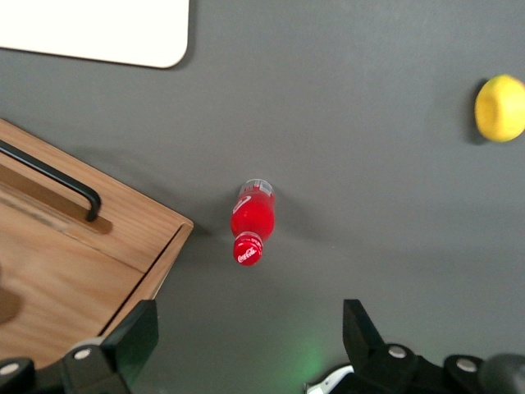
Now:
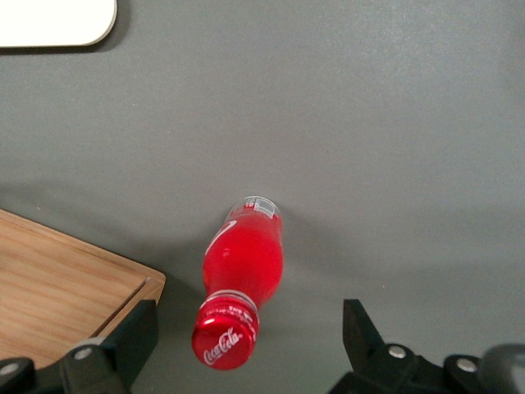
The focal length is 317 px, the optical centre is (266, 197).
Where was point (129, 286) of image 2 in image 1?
[174, 225]
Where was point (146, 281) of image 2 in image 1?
[182, 224]
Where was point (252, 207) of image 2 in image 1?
[258, 187]
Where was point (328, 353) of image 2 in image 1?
[291, 285]
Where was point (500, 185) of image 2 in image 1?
[414, 194]
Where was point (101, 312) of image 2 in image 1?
[164, 238]
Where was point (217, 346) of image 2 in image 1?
[245, 254]
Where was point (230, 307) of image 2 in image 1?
[252, 239]
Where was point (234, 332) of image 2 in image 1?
[253, 249]
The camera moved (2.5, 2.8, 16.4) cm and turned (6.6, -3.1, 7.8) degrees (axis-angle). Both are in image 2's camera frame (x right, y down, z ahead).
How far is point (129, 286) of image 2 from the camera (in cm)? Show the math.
Match in image 1: (174, 225)
Lens distortion: small
Without the rotation = (174, 225) rotated by (-6.6, 3.1, -7.8) degrees = (198, 273)
Disparity in x = 198 - 129 = 69 px
Pixels from centre = 198 - 266 = -68 px
Depth = (focal length * move right - pixels from centre * move ahead) / disparity = (317 * 2.5 - (-68) * 16.4) / 69 = (792.5 - (-1115.2)) / 69 = 1907.7 / 69 = 27.6 cm
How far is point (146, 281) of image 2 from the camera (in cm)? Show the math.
Match in image 1: (182, 224)
Lens distortion: small
Without the rotation = (182, 224) rotated by (-6.6, 3.1, -7.8) degrees = (206, 271)
Disparity in x = 206 - 146 = 60 px
Pixels from centre = 206 - 266 = -60 px
Depth = (focal length * move right - pixels from centre * move ahead) / disparity = (317 * 2.5 - (-60) * 16.4) / 60 = (792.5 - (-984)) / 60 = 1776.5 / 60 = 29.6 cm
